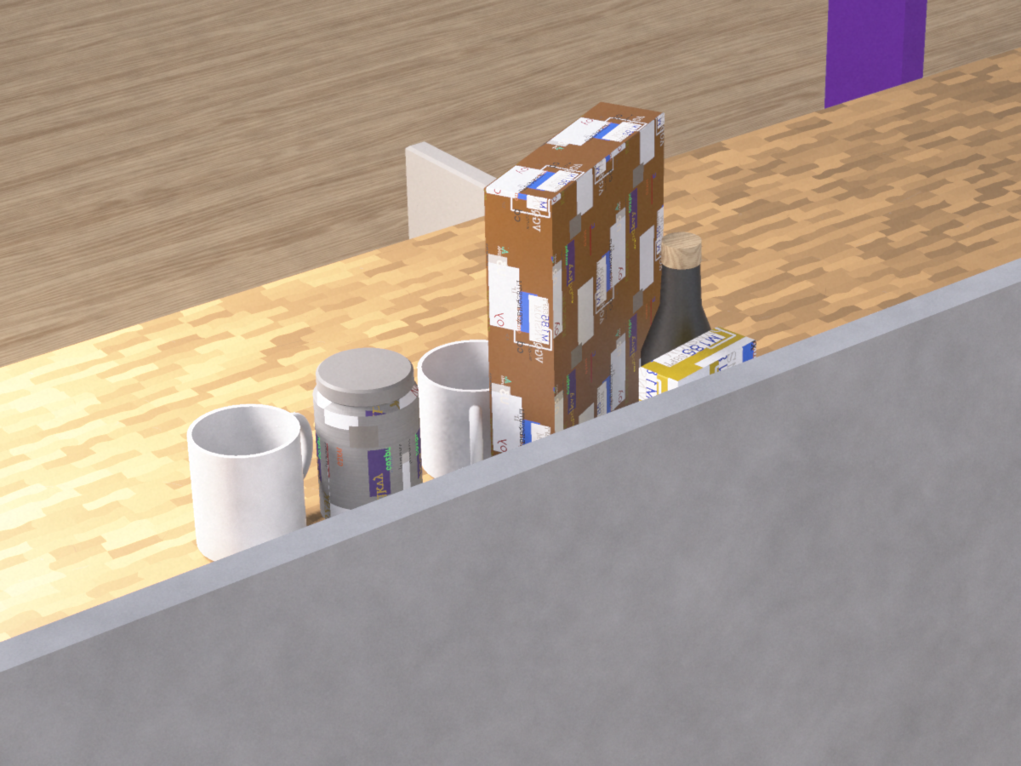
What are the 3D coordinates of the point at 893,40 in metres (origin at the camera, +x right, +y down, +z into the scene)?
(0.601, -0.537, 3.986)

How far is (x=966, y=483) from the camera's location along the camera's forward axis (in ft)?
4.418

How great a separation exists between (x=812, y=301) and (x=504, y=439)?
1.541 feet

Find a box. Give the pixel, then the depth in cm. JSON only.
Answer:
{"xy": [573, 273], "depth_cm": 192.2}

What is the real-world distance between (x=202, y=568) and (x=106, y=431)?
108.4cm

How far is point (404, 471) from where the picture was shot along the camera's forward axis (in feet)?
6.413

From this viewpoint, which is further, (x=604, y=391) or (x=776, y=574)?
(x=604, y=391)

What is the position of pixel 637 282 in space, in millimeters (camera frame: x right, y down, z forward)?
(102, -81, 2034)

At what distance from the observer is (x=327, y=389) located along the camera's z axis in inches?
75.80

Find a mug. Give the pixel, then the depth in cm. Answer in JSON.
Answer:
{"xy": [248, 476], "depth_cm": 190.0}

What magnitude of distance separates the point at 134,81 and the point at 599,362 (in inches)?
112.58

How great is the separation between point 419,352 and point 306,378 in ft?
0.351

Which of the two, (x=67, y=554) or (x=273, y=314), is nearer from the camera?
(x=67, y=554)

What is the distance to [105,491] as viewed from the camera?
2.048 m

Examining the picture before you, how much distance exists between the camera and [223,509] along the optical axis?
6.285ft

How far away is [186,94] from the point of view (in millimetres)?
4631

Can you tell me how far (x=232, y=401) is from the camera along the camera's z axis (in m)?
2.182

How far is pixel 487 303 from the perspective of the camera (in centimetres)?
192.9

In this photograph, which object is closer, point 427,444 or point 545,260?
point 545,260
